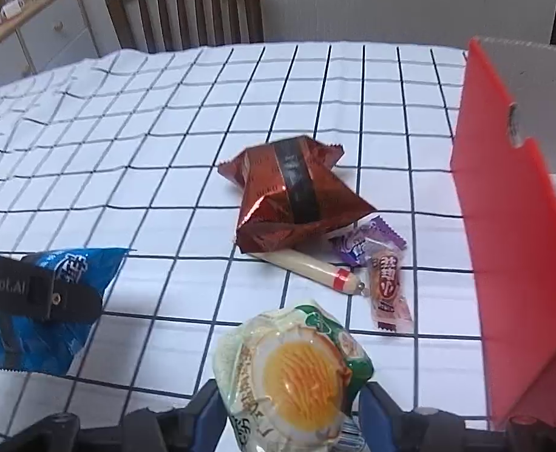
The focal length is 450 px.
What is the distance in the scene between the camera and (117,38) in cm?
116.5

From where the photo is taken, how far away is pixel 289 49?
0.495m

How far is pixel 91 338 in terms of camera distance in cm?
25.5

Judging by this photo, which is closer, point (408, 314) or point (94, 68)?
point (408, 314)

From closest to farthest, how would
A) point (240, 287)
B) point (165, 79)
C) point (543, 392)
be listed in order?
point (543, 392) → point (240, 287) → point (165, 79)

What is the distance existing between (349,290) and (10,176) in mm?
357

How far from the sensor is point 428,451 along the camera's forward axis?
74 millimetres

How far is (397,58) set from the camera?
460mm

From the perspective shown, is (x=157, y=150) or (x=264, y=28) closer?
(x=157, y=150)

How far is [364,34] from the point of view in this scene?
1.113m

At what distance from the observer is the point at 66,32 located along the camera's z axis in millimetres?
1016

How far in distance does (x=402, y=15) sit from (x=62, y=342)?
1135 millimetres

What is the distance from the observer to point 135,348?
9.71 inches

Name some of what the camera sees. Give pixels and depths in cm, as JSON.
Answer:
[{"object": "red box", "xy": [517, 248], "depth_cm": 18.1}, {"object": "brown bag", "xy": [292, 194], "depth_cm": 24.9}, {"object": "egg pack", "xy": [295, 388], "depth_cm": 11.7}, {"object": "table", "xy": [122, 175], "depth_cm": 36.5}, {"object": "sausage", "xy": [314, 270], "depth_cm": 25.9}]

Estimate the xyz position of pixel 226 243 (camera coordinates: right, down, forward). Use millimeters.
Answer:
(-34, 11, 296)

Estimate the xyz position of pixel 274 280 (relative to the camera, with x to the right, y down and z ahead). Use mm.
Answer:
(-2, 32, 269)

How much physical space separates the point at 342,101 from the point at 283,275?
20.3 centimetres

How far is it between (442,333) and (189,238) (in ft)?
0.570
